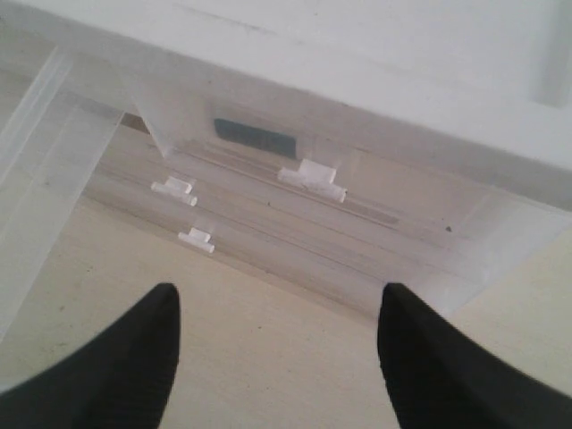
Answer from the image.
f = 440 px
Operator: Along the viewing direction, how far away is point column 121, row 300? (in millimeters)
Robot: Approx. 344 mm.
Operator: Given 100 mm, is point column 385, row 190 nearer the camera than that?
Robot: No.
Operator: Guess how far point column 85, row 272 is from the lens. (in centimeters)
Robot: Approx. 35.6 cm.
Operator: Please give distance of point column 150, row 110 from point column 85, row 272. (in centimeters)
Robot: Approx. 20.3 cm.
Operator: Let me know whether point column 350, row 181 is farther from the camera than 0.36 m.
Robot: No.
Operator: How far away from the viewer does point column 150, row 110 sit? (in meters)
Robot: Approx. 0.209 m.
